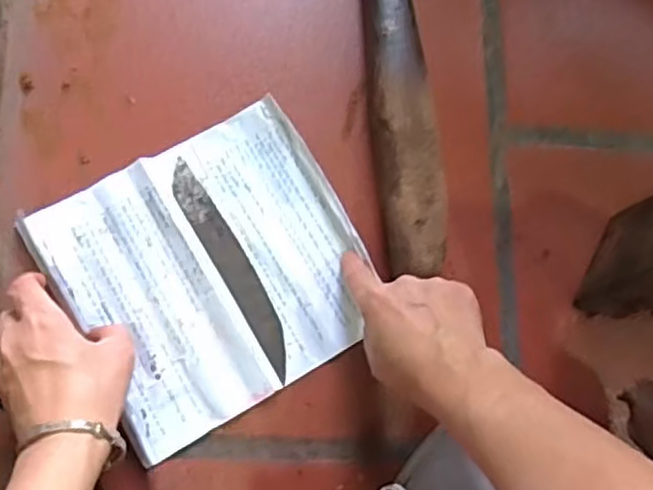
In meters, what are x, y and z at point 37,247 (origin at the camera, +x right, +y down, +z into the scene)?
(-0.219, 0.002, 0.518)

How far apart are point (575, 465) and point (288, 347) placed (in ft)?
0.84

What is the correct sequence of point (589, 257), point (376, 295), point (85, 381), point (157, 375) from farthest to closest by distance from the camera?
point (589, 257) → point (157, 375) → point (376, 295) → point (85, 381)

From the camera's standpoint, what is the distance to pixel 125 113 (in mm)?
560

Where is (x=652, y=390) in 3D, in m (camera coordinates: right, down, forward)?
(0.212, 0.095, 0.445)

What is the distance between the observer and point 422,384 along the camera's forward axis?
415 millimetres

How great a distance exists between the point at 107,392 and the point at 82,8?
0.34 metres

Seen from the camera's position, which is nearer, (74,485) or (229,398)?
(74,485)

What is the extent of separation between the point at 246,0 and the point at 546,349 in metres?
0.39

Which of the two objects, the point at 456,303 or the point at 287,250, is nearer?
the point at 456,303

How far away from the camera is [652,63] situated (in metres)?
0.65

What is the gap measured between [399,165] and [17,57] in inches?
12.92

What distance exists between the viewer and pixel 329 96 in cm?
58.8

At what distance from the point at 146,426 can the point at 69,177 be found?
0.670ft

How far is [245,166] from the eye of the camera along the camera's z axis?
558mm

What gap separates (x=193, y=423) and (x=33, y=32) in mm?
349

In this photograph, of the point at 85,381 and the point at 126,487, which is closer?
the point at 85,381

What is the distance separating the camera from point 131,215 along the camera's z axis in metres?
0.53

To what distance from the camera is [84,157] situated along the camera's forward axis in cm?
54.8

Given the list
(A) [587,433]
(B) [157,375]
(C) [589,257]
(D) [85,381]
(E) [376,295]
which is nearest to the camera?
(A) [587,433]

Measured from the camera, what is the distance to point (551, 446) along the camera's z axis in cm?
32.9

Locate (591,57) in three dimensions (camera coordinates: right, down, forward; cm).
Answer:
(25.6, -18.1, 66.3)

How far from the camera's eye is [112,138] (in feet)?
1.82
